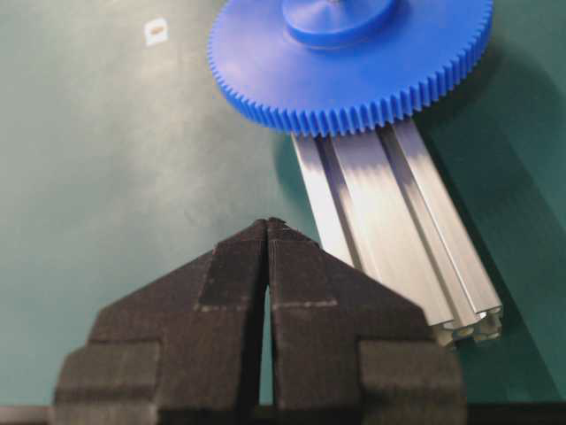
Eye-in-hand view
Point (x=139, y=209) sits 33.8 cm from the camera.
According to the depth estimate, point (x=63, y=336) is 29.8 cm from the camera.
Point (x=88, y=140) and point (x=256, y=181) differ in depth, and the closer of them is point (x=256, y=181).
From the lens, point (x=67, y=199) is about 36.1 cm away.
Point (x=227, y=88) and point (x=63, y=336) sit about 15.5 cm from each other.
